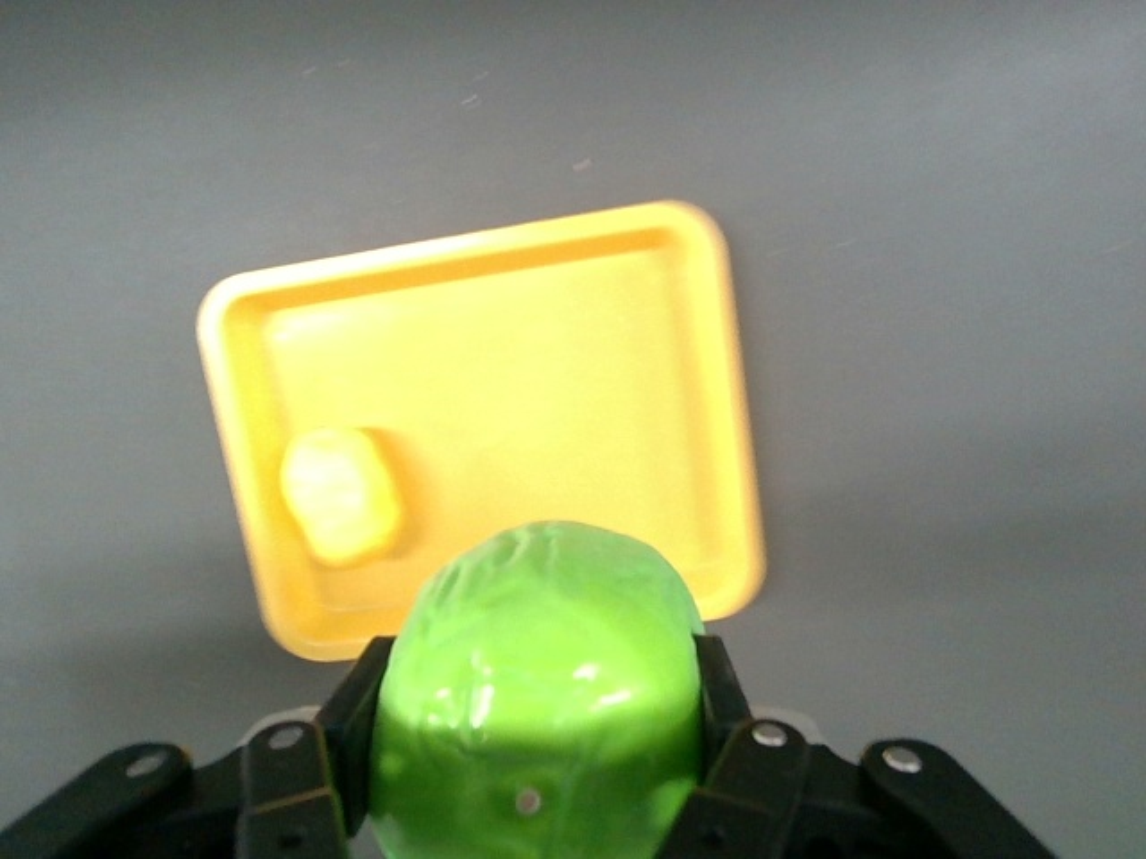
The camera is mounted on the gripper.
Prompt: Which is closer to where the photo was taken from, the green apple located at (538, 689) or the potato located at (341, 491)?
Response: the green apple

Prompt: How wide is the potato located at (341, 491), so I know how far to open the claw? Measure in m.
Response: 0.066 meters

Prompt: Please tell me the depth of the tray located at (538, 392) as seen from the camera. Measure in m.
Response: 0.448 meters

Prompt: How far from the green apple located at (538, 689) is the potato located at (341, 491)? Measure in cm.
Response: 33.6 centimeters

